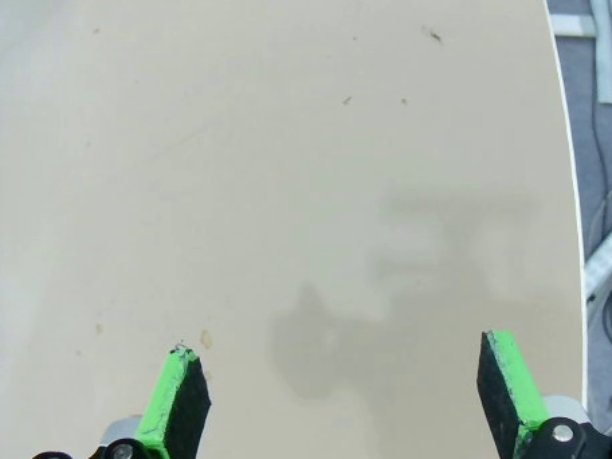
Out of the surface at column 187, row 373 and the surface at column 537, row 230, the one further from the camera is the surface at column 537, row 230.
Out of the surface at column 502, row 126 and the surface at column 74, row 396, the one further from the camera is the surface at column 74, row 396.
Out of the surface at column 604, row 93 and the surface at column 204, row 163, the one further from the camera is the surface at column 604, row 93.
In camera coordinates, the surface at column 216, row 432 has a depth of 0.29 meters.
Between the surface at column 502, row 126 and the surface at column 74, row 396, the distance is 0.33 meters.
